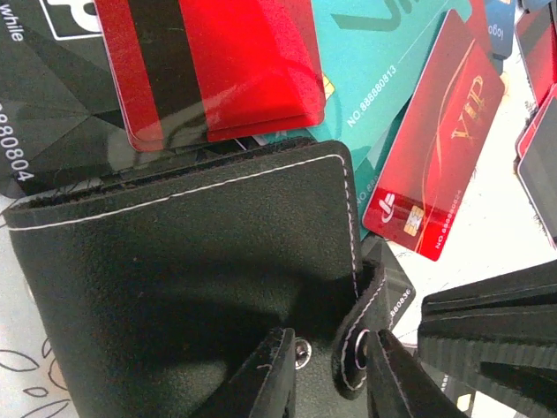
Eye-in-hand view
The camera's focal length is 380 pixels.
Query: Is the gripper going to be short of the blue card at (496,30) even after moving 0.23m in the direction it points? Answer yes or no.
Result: No
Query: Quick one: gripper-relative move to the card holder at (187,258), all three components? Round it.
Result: The fingertips need to go 0.03m to the left, 0.03m up and 0.00m back.
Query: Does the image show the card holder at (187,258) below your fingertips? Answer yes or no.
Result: No.
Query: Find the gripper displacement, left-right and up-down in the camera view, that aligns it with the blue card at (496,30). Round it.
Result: Move 0.07m to the right and 0.07m up to align with the blue card at (496,30).
